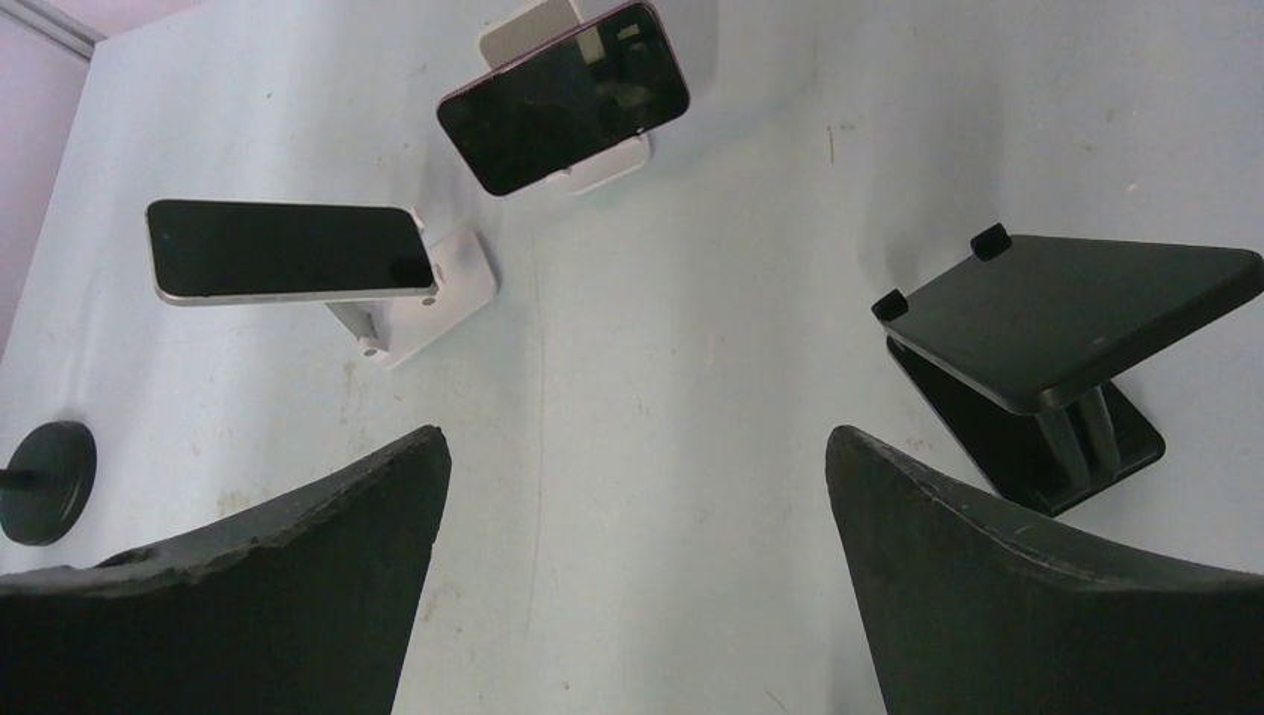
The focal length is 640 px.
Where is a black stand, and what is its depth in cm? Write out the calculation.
Location: (45, 480)
Endpoints: (48, 425), (48, 544)
Apparent size = 544 − 425 = 119 px
True size ≈ 11.1 cm
Depth = focal length × true size / apparent size = 640 × 11.1 / 119 = 59.7 cm
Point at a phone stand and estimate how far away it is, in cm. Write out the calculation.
Location: (397, 326)
Endpoints: (356, 338), (488, 263)
Apparent size = √((488 − 356)² + (338 − 263)²) = 152 px
True size ≈ 10.7 cm
Depth = focal length × true size / apparent size = 640 × 10.7 / 152 = 45.1 cm
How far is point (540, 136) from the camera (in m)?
0.40
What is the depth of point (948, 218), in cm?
34.6
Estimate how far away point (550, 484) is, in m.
0.40
